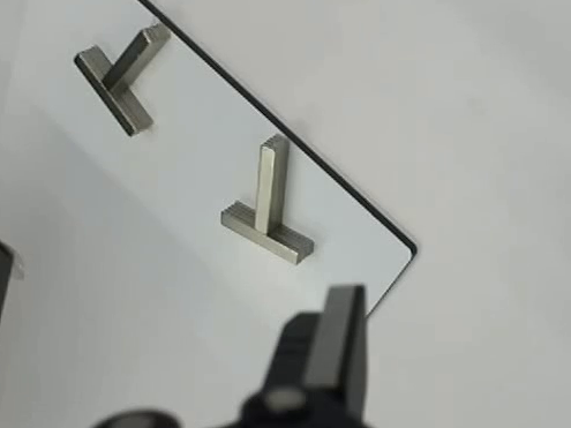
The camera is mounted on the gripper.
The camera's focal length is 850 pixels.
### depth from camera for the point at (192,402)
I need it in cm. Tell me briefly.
That's 70.3 cm.

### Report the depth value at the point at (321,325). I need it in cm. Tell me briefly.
Its depth is about 14.3 cm.

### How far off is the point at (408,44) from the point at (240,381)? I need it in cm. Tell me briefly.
It comes to 31.9 cm.

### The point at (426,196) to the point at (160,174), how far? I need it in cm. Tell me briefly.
Roughly 21.5 cm in a straight line.

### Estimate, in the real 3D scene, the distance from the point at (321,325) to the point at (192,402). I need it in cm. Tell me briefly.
~58.1 cm

